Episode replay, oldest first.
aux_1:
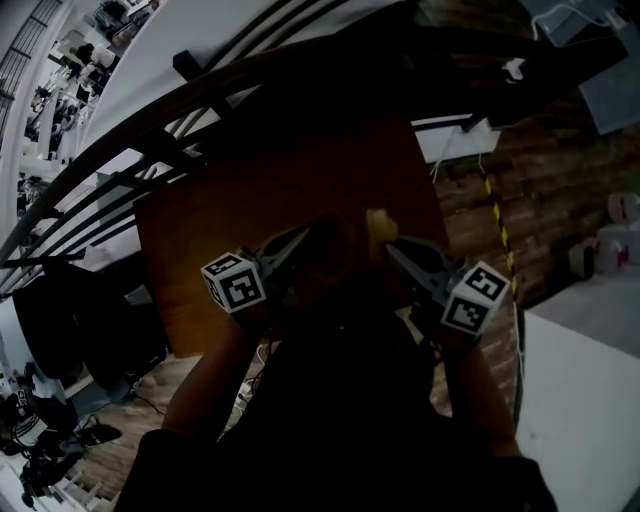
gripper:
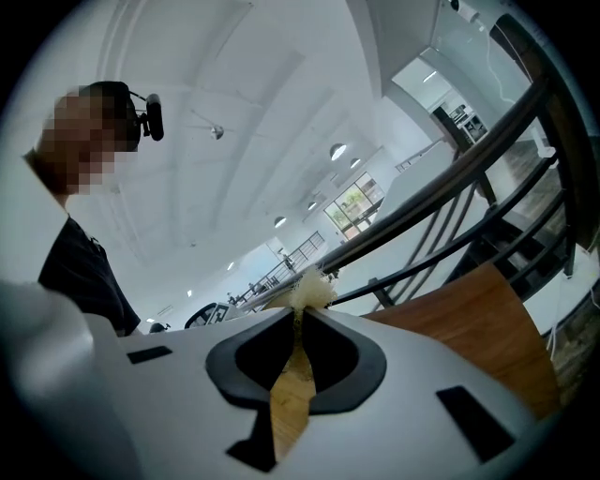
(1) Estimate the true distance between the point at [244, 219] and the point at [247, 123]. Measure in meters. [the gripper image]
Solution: 3.92 m
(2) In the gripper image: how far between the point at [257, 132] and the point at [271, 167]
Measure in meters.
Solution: 1.47 m
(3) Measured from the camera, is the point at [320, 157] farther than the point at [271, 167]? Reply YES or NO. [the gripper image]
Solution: YES
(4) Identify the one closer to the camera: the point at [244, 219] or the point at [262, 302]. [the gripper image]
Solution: the point at [262, 302]
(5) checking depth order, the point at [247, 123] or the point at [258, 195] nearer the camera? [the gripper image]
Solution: the point at [247, 123]
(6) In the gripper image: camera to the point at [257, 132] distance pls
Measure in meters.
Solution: 2.80 m
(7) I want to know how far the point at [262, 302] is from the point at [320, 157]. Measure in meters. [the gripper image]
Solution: 5.79 m
